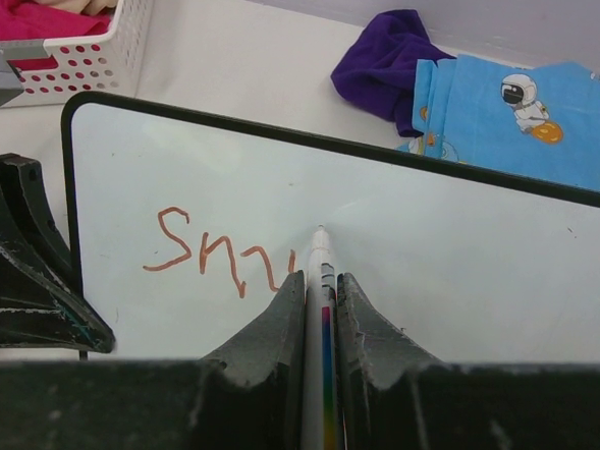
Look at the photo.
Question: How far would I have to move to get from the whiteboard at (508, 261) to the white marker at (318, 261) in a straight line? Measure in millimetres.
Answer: about 77mm

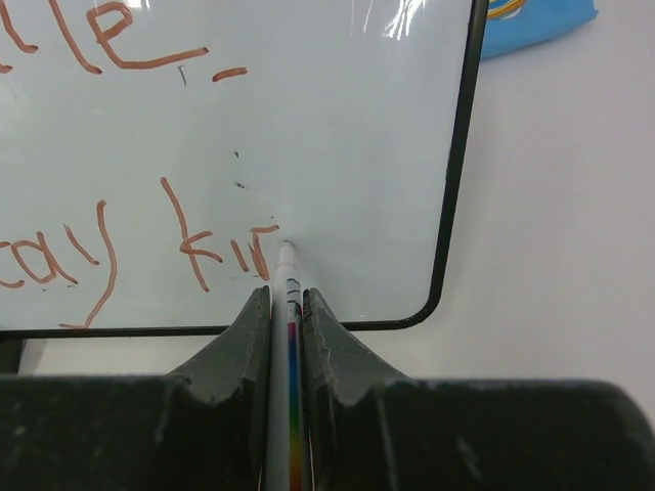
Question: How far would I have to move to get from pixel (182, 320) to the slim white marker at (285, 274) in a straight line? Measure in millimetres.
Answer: about 90mm

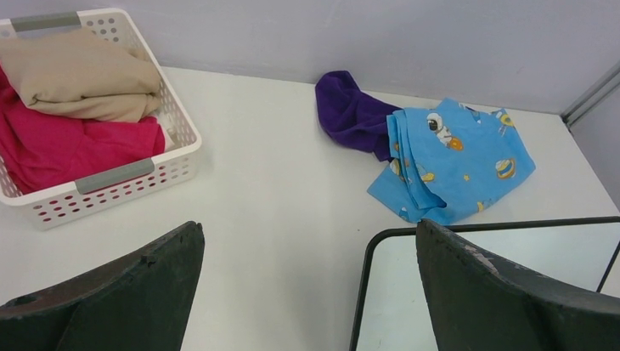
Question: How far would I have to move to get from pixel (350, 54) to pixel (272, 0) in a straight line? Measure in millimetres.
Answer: about 170mm

